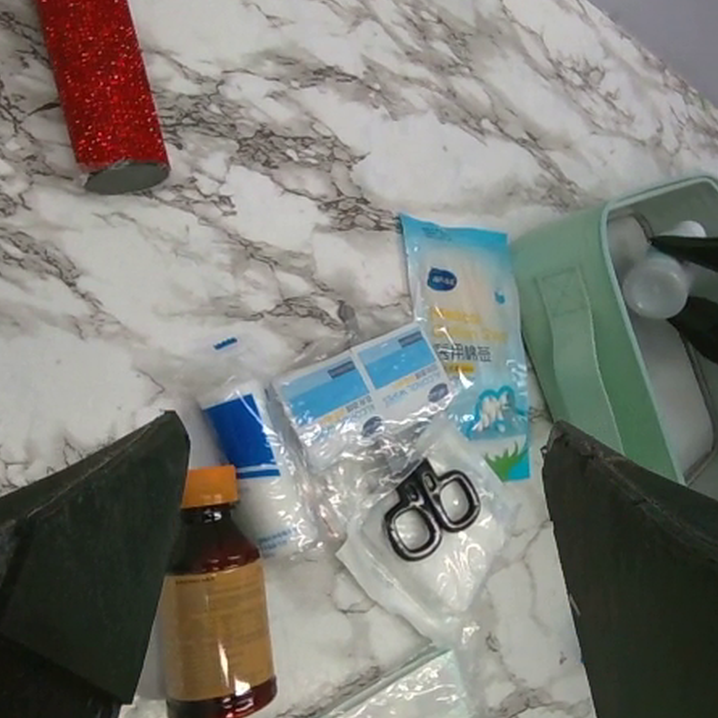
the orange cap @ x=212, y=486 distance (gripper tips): 13.8cm.
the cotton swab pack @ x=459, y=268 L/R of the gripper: Right.
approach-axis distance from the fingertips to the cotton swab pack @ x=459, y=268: 23.0cm.
